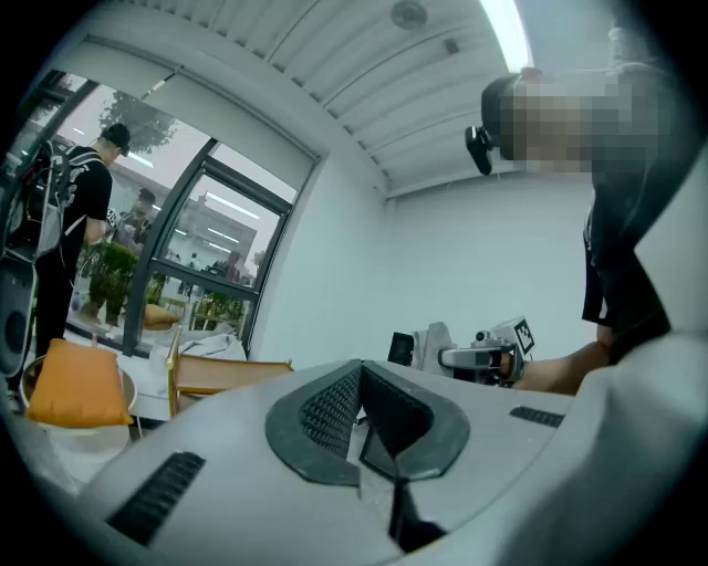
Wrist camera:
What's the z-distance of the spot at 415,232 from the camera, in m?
~1.743 m
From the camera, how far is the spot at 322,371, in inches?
~3.4 in
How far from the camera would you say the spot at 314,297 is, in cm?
~133.7 cm
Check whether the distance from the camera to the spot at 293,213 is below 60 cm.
no
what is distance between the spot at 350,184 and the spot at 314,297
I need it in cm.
~122.0 cm
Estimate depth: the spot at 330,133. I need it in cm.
~131.9 cm
